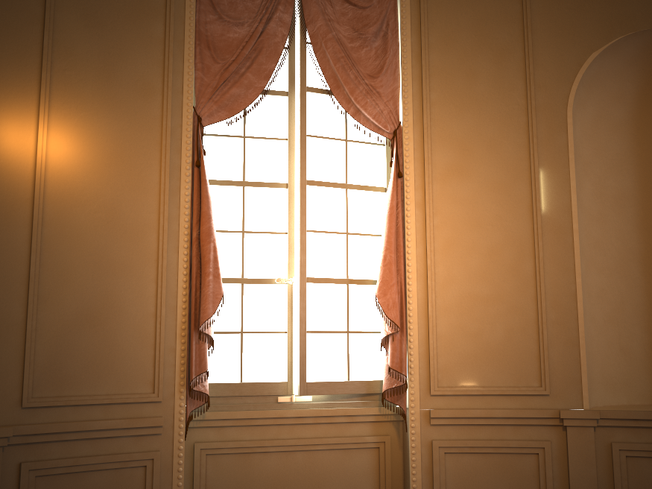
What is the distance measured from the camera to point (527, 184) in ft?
13.3

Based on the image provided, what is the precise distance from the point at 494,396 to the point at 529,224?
1067 millimetres

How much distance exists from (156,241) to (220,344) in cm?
75

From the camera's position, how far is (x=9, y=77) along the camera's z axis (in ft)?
11.5

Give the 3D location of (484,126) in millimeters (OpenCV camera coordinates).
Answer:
(1006, -747, 4171)

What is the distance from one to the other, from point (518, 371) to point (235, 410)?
1.71 metres

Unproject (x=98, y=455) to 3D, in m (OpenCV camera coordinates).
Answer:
(-1.18, 1.10, 3.46)

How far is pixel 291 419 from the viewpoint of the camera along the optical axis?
13.2 feet

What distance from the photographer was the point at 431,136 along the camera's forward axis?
13.8 feet

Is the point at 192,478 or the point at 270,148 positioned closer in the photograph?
the point at 192,478

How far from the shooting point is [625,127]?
4.32 metres

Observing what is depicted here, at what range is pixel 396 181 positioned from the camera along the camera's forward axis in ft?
13.5

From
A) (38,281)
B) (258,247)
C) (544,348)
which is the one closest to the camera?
(38,281)

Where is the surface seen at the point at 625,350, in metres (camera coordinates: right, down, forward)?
(1.89, 0.67, 4.08)

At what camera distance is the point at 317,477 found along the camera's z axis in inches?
159

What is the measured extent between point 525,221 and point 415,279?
2.51 feet

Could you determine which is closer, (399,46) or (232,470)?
(232,470)

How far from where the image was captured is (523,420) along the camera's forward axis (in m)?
3.82

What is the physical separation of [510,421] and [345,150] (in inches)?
77.9

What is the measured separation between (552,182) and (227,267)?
2074mm

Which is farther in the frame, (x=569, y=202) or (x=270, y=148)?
(x=270, y=148)

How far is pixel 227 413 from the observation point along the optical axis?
13.0ft

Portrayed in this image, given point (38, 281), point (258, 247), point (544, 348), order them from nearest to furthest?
1. point (38, 281)
2. point (544, 348)
3. point (258, 247)
